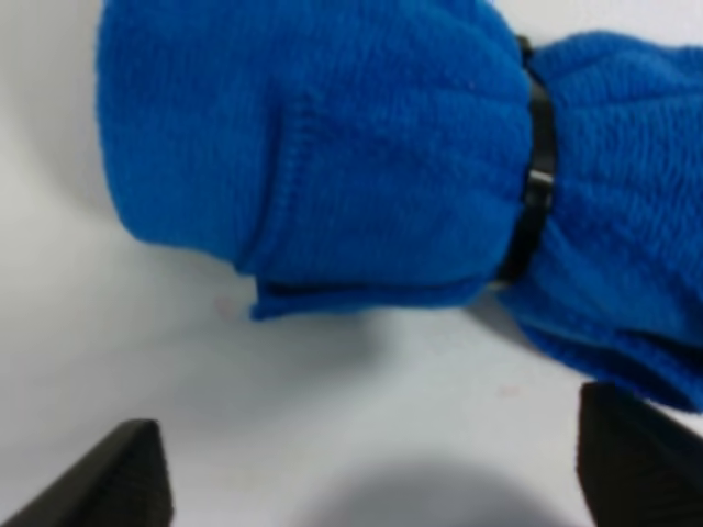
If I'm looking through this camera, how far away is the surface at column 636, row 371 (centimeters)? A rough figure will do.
15
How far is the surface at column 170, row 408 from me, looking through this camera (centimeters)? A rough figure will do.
16
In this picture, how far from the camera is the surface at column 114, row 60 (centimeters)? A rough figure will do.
12
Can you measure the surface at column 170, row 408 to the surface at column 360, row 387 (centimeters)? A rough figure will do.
5
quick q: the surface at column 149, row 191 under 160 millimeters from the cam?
Yes.
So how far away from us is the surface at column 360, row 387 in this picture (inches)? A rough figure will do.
7
